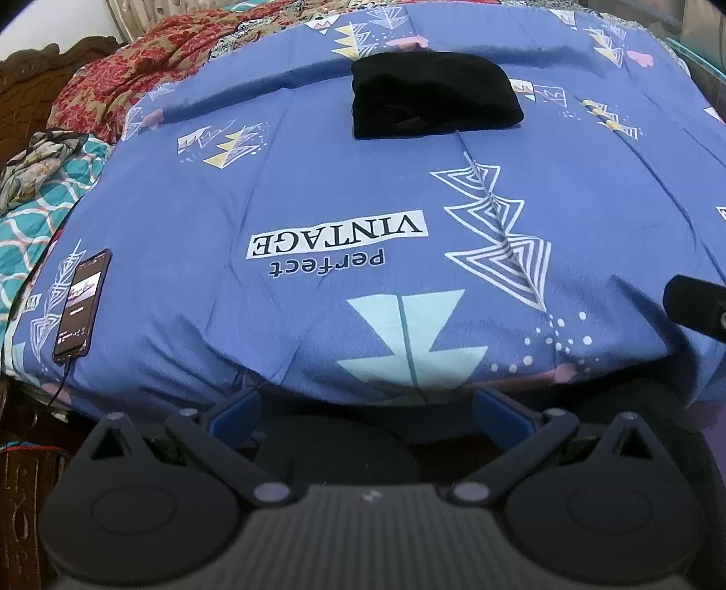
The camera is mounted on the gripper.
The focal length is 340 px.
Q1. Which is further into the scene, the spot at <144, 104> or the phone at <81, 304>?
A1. spot at <144, 104>

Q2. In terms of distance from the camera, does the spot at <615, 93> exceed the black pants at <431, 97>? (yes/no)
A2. Yes

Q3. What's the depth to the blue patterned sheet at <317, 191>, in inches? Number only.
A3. 13.5

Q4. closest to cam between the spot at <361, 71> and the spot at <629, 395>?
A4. spot at <629, 395>

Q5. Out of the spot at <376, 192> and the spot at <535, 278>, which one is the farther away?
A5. spot at <376, 192>

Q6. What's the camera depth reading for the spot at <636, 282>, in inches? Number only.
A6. 8.8

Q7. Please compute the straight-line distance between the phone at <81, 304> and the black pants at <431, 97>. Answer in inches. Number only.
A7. 19.7

